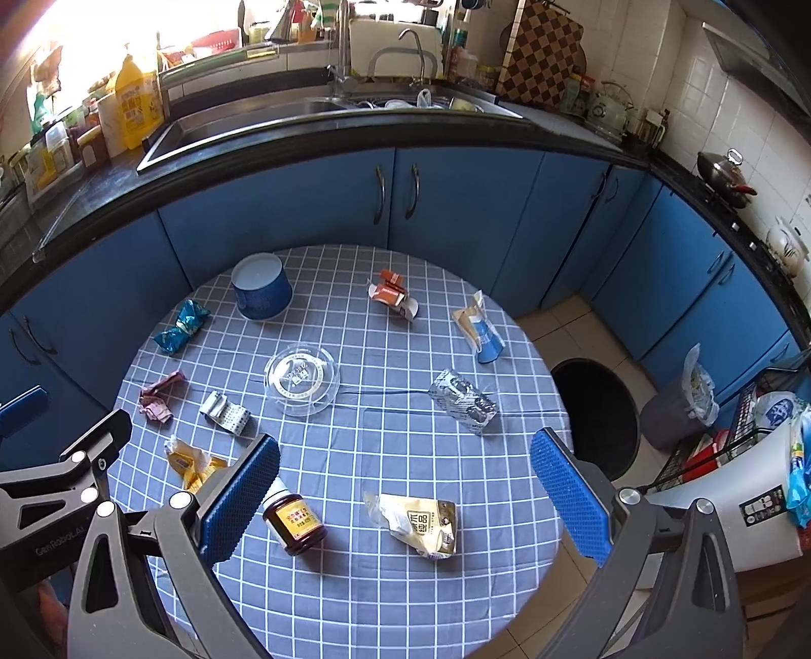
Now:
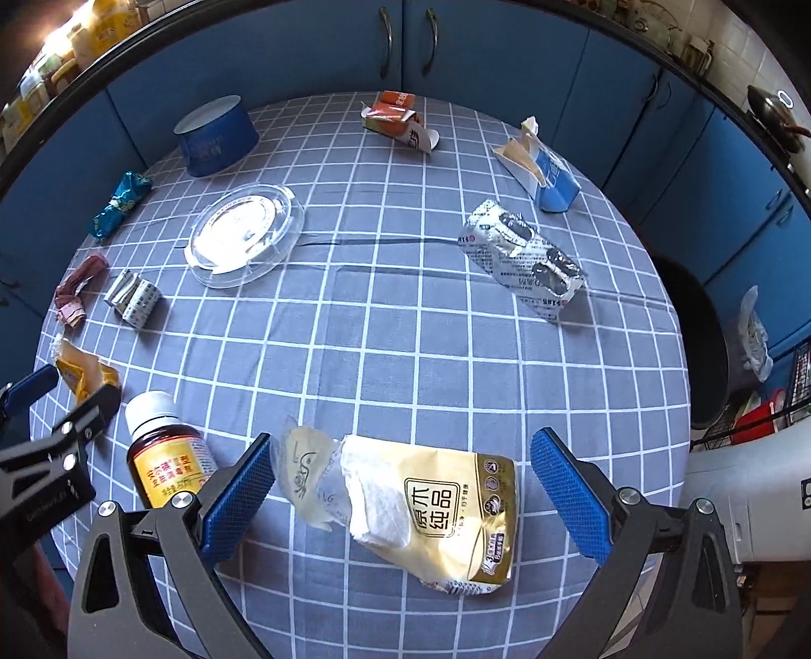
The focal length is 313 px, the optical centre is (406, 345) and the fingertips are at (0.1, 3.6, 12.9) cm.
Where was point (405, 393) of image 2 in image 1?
[403, 474]
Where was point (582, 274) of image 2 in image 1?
[493, 411]
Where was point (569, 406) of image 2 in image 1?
[486, 477]
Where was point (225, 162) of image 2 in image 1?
[272, 312]
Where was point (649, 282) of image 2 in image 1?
[548, 399]
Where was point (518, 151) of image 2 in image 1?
[467, 322]
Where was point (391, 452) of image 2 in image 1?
[400, 500]
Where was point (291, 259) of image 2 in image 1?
[336, 401]
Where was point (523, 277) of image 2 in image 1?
[462, 413]
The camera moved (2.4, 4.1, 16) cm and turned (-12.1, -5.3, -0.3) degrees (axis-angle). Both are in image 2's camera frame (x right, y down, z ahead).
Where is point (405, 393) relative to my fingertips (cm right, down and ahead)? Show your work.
Match in image 1: (403, 474)
Lens distortion: small
Without the rotation = (403, 474) rotated by (12.1, 5.3, 0.3) degrees = (431, 402)
Shift in x = 431 - 405 = 26 px
Pixels from centre = 431 - 406 = 25 px
Depth = (focal length * move right - pixels from centre * move ahead) / shift = (313 * 2.4 - 25 * 16) / 26 = (751.2 - 400) / 26 = 351.2 / 26 = 13.5 cm
Right of the camera = (x - centre x) * depth / focal length = (405 - 406) * 13.5 / 313 = 0.0 cm
Down from the camera = (y - centre y) * depth / focal length = (393 - 345) * 13.5 / 313 = 2.1 cm
Offset = (right, down, depth) - fingertips = (0.0, 2.1, 13.5) - (0.1, 3.6, 12.9) = (-0.1, -1.5, 0.6) cm
Would the fingertips close on that exact spot? maybe
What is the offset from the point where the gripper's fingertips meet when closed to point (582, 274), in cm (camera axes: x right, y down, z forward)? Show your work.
Match in image 1: (493, 411)
Lens distortion: too large to triangulate
Estimated depth ≈ 14.4 cm
Right of the camera ≈ 9.3 cm
Down from the camera ≈ -3.7 cm
Offset = (right, down, depth) - fingertips = (9.3, -3.7, 14.4) - (0.1, 3.6, 12.9) = (9.2, -7.3, 1.5) cm
Would the fingertips close on that exact spot? no
